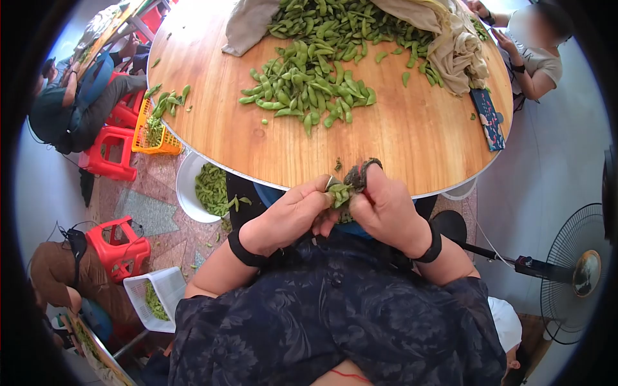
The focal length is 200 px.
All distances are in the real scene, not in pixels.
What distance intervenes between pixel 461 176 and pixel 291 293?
353 millimetres

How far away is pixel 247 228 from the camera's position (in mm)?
235

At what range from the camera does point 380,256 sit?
1.041 feet

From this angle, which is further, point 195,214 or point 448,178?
point 195,214

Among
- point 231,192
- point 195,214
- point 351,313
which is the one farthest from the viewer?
point 195,214

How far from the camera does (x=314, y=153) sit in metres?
0.292

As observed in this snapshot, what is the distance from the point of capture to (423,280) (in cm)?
27.5

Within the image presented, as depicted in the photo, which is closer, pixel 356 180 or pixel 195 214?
pixel 356 180

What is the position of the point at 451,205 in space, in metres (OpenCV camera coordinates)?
(0.877, 0.067, 1.064)

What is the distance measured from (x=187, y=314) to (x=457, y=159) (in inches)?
19.72

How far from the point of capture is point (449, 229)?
1044 mm

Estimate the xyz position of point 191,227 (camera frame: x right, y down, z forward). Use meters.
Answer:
(-0.772, 0.196, 1.027)

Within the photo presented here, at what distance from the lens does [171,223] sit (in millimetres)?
1022

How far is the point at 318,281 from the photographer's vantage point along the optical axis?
0.225 m

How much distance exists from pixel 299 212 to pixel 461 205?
1.316m

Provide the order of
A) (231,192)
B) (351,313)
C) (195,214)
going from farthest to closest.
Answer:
(195,214) > (231,192) > (351,313)

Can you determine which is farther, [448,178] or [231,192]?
[231,192]

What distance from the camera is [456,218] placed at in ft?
3.454

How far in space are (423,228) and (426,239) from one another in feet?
0.054

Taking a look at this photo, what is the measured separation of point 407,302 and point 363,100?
0.299 m

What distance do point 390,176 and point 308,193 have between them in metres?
0.144

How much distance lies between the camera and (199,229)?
3.379ft

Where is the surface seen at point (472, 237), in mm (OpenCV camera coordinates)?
(1099, 295, 1048)
